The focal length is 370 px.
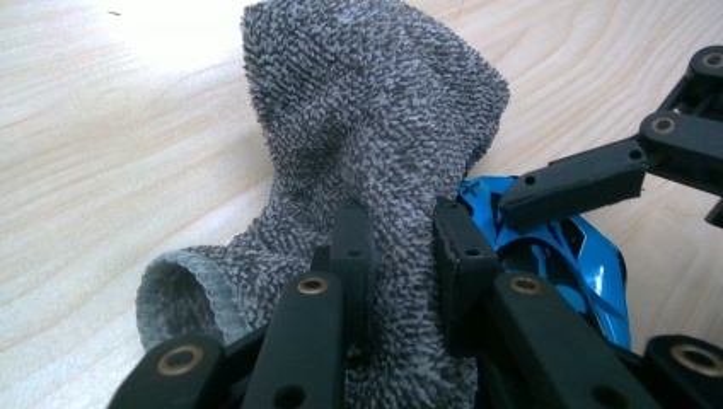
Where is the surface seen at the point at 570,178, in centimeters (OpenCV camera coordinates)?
(6.2, -0.8, 10.9)

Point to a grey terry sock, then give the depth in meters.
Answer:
[367,128], 0.092 meters

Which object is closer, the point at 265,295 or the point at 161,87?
the point at 265,295

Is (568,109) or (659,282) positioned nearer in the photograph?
(659,282)

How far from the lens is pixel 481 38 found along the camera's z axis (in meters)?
0.209

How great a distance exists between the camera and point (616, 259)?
5.08 inches

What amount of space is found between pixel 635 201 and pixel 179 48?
8.77 inches

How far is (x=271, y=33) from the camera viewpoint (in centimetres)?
9.2

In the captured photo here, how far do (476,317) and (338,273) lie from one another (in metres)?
0.028

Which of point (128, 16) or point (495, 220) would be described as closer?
point (495, 220)

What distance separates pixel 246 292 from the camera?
0.083 meters

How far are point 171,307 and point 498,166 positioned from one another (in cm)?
14.2

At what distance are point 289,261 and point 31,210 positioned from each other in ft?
0.286

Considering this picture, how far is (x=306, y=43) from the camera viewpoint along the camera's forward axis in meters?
0.093

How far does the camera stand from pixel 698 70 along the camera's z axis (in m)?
0.106

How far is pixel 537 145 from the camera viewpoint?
0.182 metres

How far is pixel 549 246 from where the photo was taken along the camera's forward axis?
4.97 inches

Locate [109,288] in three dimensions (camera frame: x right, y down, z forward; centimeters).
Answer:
(-7.5, 2.5, 11.0)
